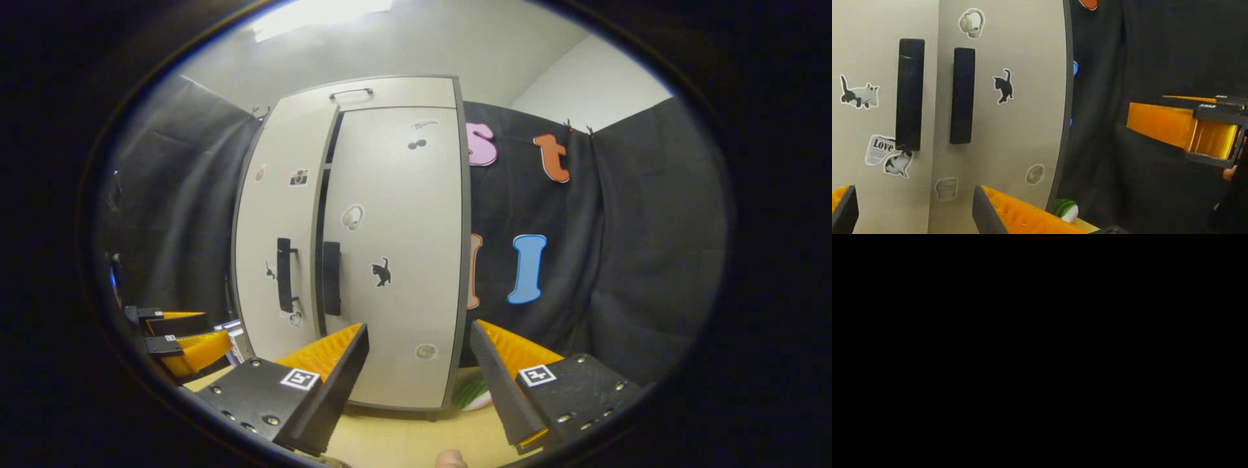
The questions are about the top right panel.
[request] Looking at this photo, is the spot at 904,105 or the spot at 1081,128 farther from where the picture was taken?
[A] the spot at 904,105 [B] the spot at 1081,128
[reply] B
[request] closer to camera: the spot at 1091,197 or the spot at 1055,71?
[A] the spot at 1055,71 [B] the spot at 1091,197
[reply] A
[request] quick q: the spot at 949,27 under 22cm from the cam?
[A] No [B] Yes
[reply] A
